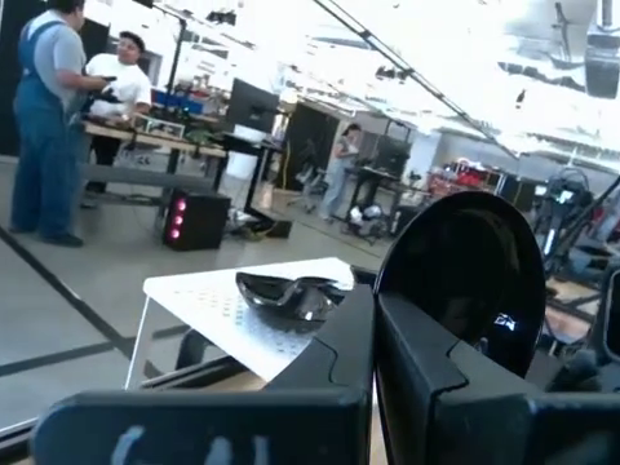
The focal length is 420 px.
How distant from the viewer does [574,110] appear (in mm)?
4371

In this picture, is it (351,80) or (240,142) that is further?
(351,80)

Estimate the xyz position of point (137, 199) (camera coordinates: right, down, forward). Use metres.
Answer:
(-1.585, -0.303, 3.987)

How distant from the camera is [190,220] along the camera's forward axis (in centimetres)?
355.2

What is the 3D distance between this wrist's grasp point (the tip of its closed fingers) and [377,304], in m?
0.017

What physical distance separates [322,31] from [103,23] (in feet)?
7.542

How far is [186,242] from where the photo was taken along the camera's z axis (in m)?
3.583

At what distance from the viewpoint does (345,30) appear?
4.890 meters

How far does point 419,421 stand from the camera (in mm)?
65

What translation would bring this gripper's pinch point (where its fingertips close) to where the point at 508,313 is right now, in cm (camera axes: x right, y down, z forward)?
(4.5, 0.6, 2.0)

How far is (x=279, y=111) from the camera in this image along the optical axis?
178.07 inches

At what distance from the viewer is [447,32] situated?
4.567 meters

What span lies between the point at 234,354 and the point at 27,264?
2896 millimetres

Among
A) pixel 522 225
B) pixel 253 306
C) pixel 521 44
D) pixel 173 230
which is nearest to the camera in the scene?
pixel 522 225

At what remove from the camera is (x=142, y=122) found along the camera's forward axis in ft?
11.504

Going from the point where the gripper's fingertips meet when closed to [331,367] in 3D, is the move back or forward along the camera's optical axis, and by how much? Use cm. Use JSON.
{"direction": "back", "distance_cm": 4.5}

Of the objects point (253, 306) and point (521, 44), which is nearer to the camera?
point (253, 306)

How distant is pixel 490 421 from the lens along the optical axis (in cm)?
4.3

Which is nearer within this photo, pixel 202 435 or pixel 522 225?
pixel 202 435

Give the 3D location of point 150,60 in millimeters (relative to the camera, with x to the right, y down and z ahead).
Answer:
(-1679, -1824, 4553)

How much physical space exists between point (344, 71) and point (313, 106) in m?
0.563

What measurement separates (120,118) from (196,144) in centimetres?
63.1

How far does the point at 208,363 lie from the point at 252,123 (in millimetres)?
4113

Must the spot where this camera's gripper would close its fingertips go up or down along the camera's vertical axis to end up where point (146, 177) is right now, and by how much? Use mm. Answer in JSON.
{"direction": "up", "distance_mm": 477}

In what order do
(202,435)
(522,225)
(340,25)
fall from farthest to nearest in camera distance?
(340,25) → (522,225) → (202,435)

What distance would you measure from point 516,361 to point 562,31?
4.742 m

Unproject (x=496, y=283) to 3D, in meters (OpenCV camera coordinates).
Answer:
(0.059, 0.016, 0.128)
